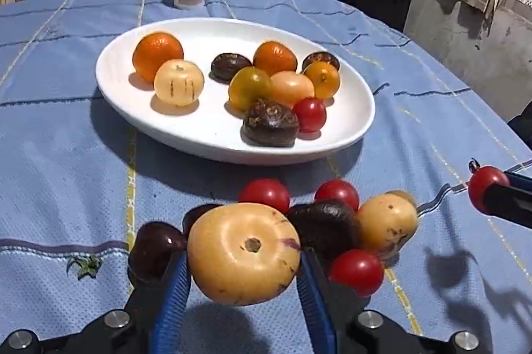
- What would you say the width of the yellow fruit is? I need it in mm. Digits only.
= 40
